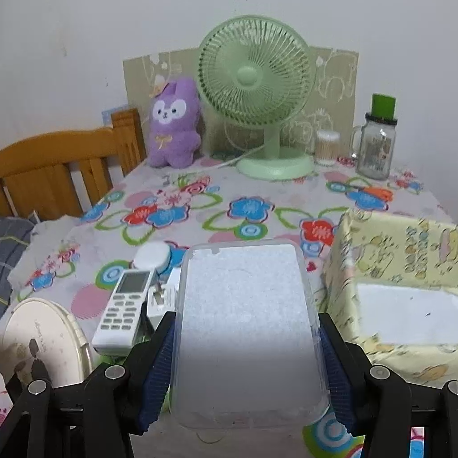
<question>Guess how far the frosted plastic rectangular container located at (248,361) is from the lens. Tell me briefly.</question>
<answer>Maybe 9.2 centimeters.</answer>
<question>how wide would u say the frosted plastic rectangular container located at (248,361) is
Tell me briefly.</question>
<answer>Close to 5.5 centimeters.</answer>
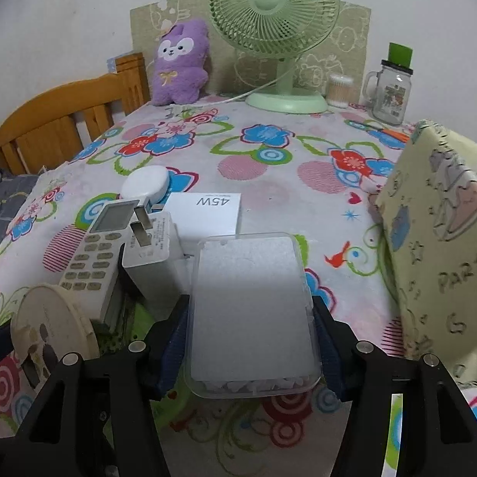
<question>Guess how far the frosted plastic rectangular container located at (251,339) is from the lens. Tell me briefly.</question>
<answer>Maybe 9.2 centimeters.</answer>
